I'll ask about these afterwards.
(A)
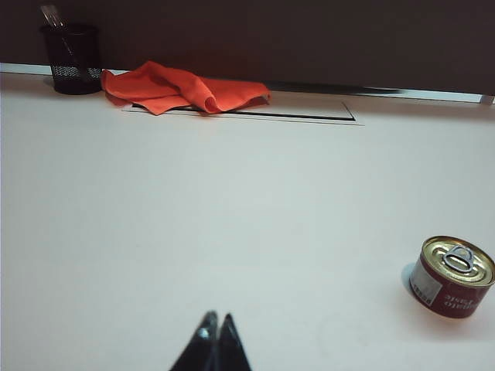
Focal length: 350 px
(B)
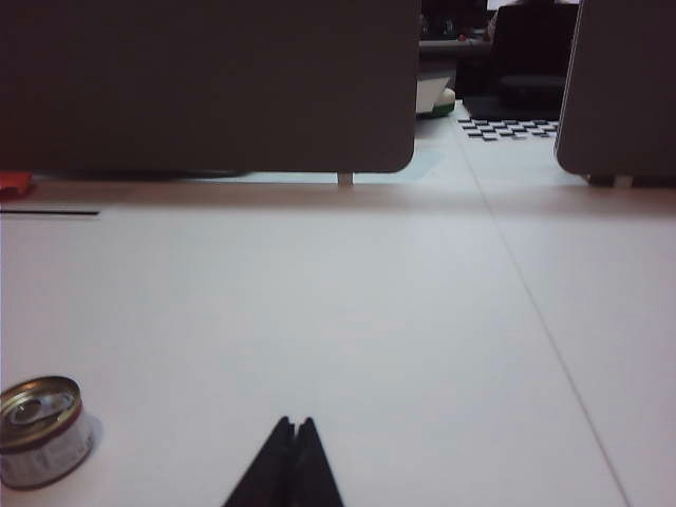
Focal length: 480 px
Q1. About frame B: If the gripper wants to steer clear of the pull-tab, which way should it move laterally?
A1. right

